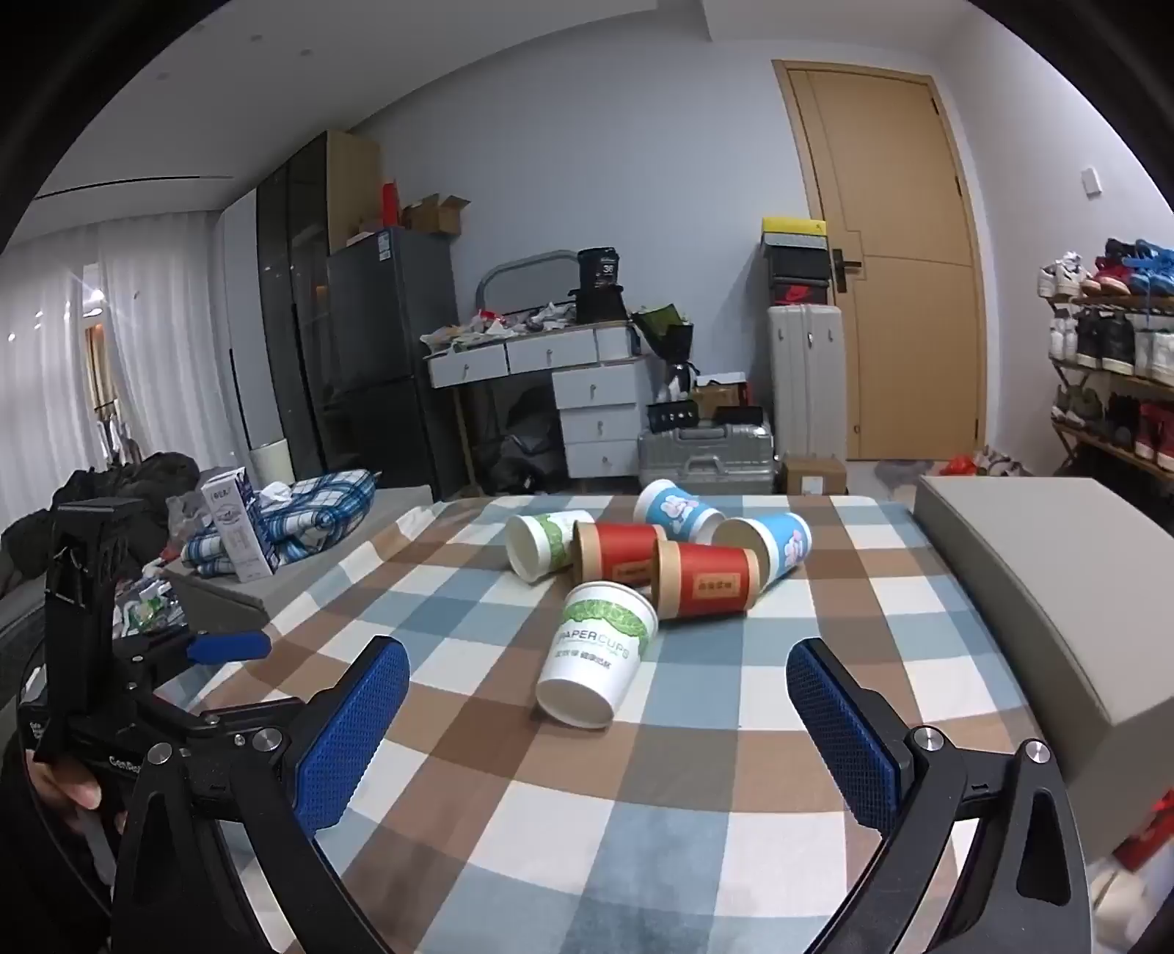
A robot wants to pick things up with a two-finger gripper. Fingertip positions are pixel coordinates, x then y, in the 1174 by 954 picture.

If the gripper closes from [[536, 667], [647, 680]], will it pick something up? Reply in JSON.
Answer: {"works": true}

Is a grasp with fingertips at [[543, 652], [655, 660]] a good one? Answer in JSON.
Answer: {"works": true}

